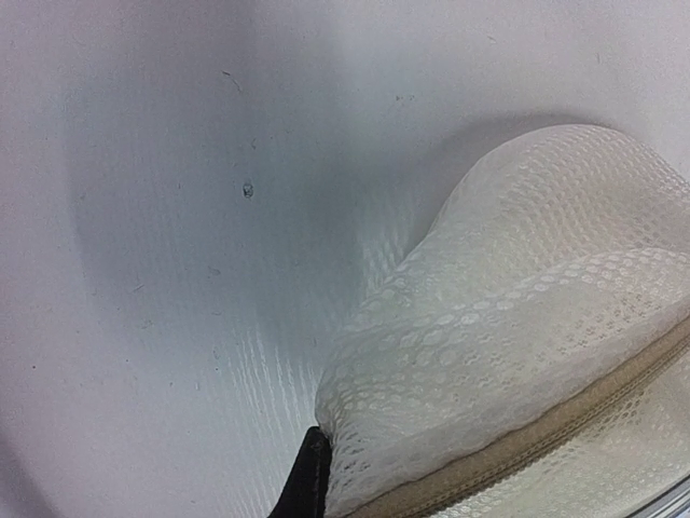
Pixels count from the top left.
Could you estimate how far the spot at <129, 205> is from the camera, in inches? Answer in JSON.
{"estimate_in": 4.9}
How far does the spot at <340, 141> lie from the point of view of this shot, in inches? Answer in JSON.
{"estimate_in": 4.9}
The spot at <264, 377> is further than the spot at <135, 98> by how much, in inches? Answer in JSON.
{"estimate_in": 1.1}
